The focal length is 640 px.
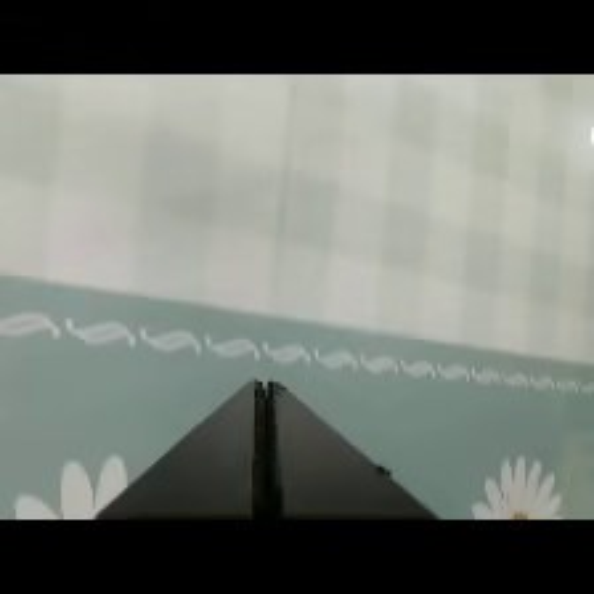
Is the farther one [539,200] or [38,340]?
[539,200]

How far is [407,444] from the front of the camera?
395mm

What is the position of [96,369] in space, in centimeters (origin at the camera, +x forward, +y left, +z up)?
(28.1, 7.9, -2.8)

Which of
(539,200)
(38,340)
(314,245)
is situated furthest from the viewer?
(539,200)

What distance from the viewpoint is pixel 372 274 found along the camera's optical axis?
14.90 inches

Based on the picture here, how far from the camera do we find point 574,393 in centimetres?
50.5

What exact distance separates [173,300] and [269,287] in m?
0.056

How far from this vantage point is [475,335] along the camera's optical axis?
0.435 m

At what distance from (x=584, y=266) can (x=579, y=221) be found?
0.037 metres

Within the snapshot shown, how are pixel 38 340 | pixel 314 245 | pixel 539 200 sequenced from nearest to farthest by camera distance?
pixel 38 340 → pixel 314 245 → pixel 539 200

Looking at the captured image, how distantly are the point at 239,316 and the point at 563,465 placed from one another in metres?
0.318

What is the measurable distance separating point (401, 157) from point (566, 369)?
232 millimetres

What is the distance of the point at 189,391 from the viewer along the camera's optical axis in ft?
1.008

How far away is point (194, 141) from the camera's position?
30.9 centimetres

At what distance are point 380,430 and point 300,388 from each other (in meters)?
0.067

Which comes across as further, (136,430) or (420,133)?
(420,133)

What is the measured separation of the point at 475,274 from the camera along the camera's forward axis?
43.5 centimetres

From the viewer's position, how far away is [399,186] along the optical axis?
1.284ft

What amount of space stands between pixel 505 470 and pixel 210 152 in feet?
1.005

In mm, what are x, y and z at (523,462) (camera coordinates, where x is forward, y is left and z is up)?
(465, -181, -114)

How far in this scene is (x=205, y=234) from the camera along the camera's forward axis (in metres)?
0.313

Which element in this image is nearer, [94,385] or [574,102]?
[94,385]

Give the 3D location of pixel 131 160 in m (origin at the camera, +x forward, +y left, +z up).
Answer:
(0.290, 0.066, 0.067)
